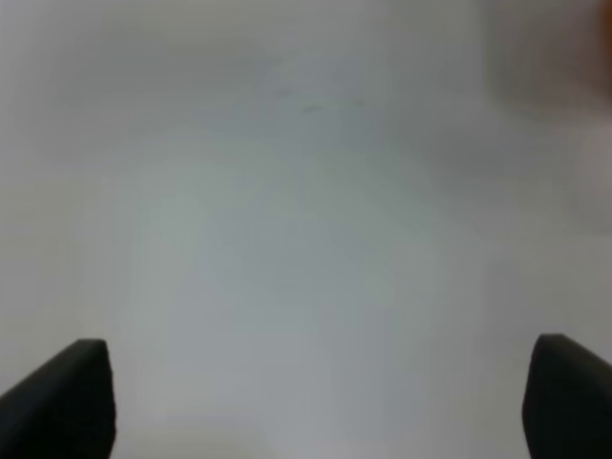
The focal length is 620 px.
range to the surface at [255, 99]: 17 inches
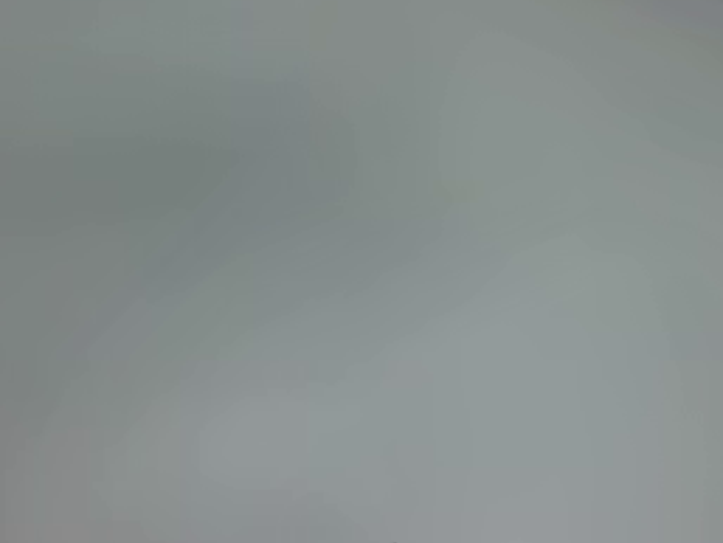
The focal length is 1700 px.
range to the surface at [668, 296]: 16 inches
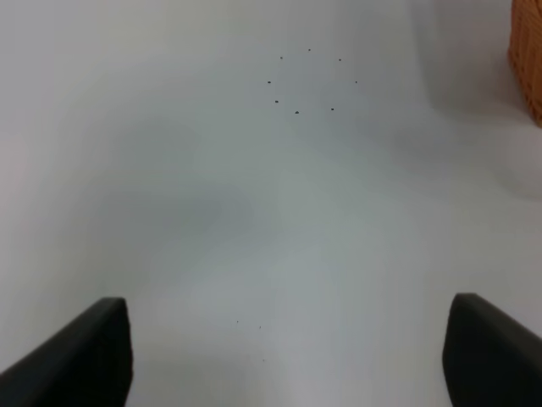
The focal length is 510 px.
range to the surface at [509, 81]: 20 inches
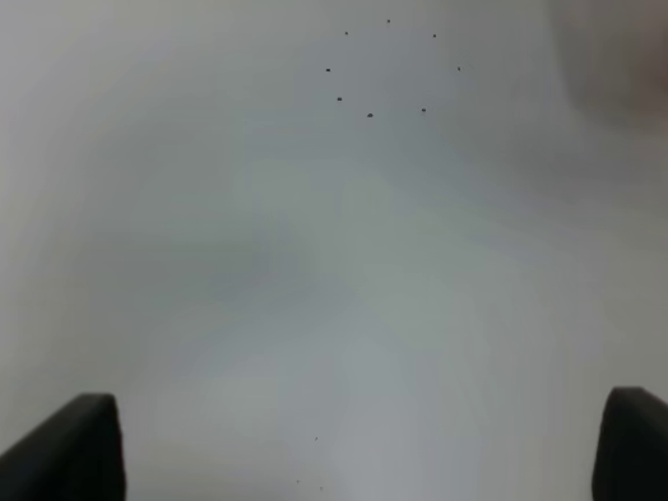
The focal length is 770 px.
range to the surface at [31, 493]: 4 inches
